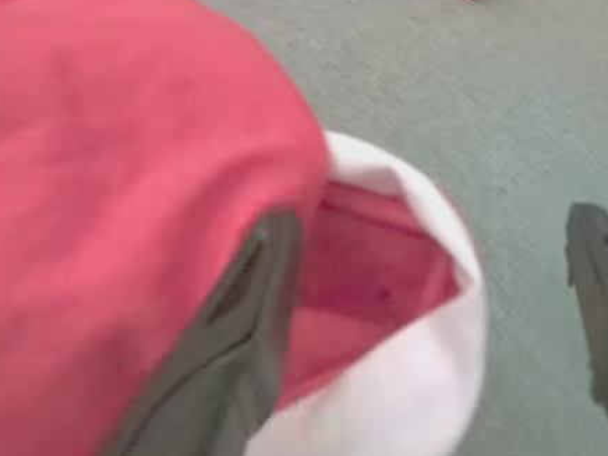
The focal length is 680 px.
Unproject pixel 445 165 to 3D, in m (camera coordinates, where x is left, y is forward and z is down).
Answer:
(-0.049, 0.232, -0.022)

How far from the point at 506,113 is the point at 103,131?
0.19 metres

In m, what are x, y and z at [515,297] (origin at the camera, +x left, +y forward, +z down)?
(-0.066, 0.208, 0.022)

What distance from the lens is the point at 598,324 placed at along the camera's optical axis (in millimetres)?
84

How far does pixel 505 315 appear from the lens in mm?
202

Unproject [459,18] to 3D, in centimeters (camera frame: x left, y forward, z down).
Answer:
(-7.0, 29.6, -9.5)

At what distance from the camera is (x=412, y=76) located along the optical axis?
25.6 cm

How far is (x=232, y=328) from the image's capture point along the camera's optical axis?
0.09m

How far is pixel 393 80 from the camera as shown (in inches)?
9.90

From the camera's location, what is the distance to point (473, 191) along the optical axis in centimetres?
22.9

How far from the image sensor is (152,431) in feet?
0.24

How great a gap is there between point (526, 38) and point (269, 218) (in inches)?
9.81

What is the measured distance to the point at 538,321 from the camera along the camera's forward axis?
20.7 cm

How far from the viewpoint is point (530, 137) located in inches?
10.23
